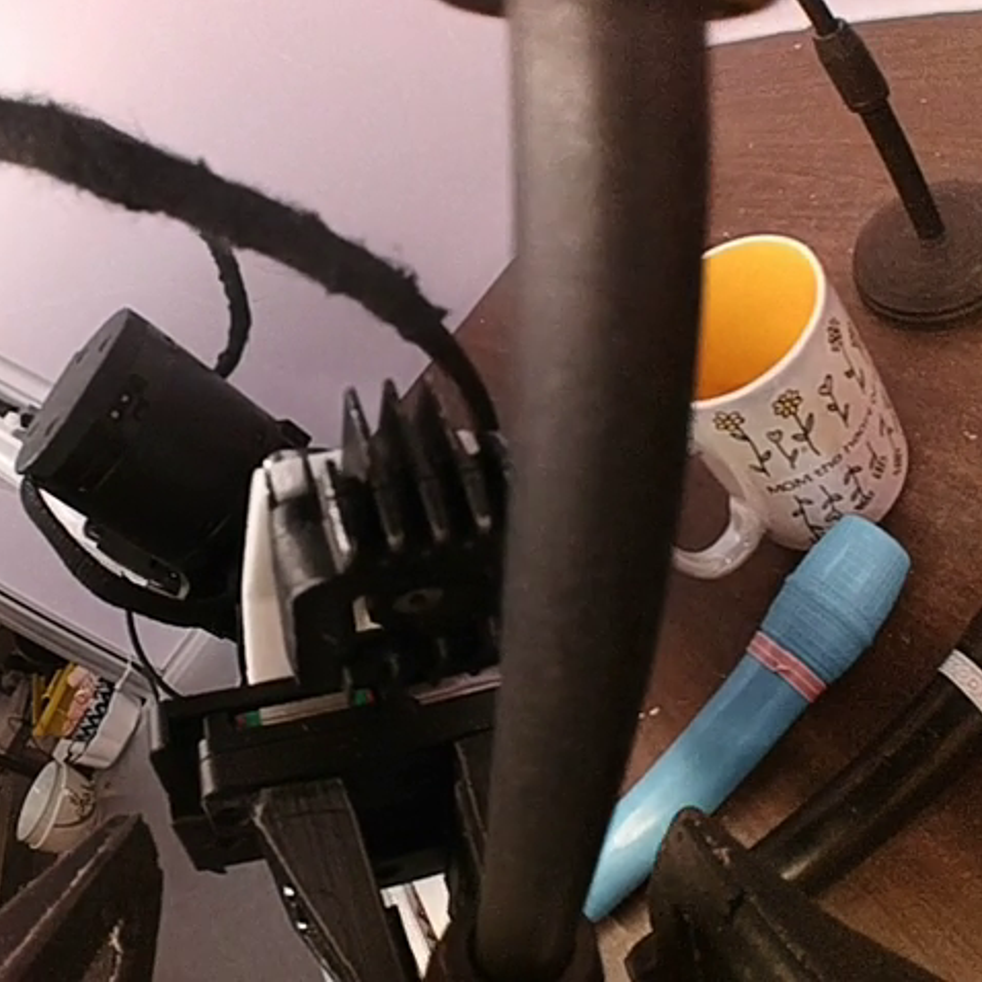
**If the photo were flipped vertically, which side would the cream mug be on, right or left?**
Right

**If you pull the cream mug toward the centre of the photo, on which side of it are you, right or left?**
Left

**Suppose the picture is rotated 180 degrees. Which side of the gripper would the light blue microphone at (831, 607) then be on, right or left?**
Left

**In top-left-origin pixel coordinates, would checking whether the y of the black microphone at (941, 253) exceeds the y of the cream mug return true?**
No

**For the shortest reach from an image edge to the light blue microphone at (831, 607), should the arm enter from the left or right edge?**
Right

**Is the black microphone at (941, 253) lost if only the left half of the frame is kept?**
Yes

